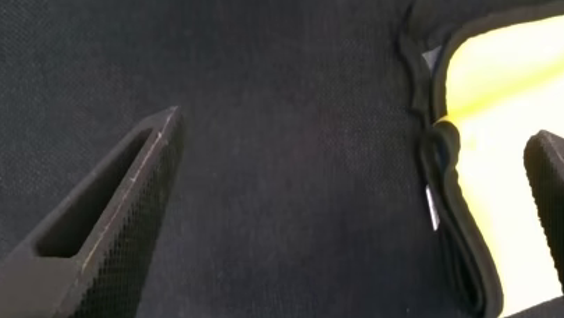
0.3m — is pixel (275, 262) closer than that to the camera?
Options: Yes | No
Yes
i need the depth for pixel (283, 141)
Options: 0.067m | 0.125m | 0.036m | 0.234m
0.234m
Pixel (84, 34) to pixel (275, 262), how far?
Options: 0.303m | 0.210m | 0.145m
0.145m
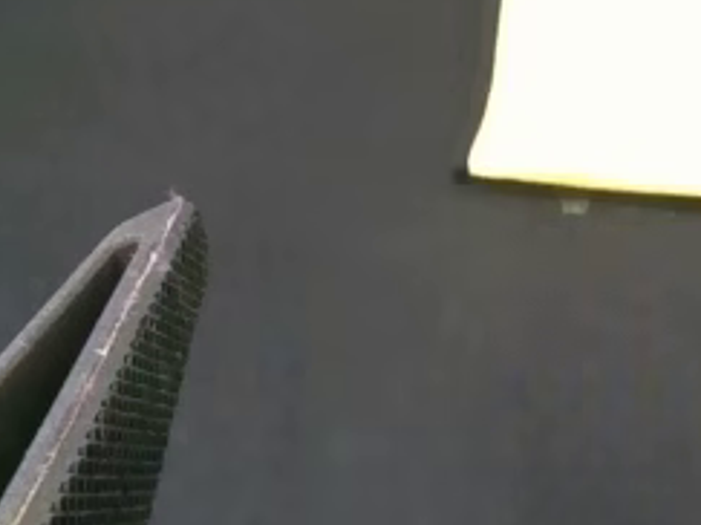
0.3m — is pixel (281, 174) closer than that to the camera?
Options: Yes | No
No
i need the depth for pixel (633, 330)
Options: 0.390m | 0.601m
0.390m
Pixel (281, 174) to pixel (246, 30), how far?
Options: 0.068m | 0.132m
0.132m
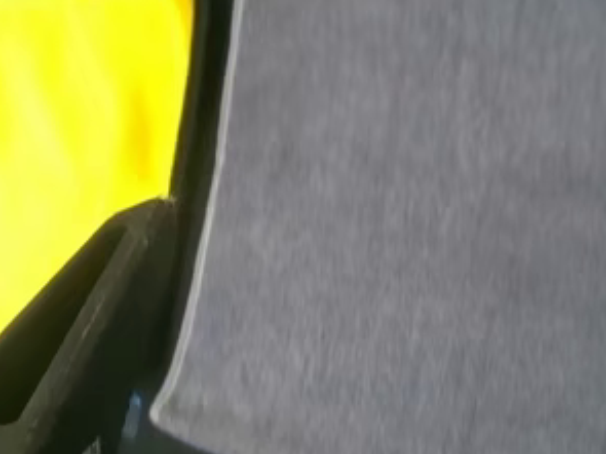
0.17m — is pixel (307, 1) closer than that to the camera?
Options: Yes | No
No
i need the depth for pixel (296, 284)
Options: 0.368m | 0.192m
0.368m
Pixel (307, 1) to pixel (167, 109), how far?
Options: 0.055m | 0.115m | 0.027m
0.115m
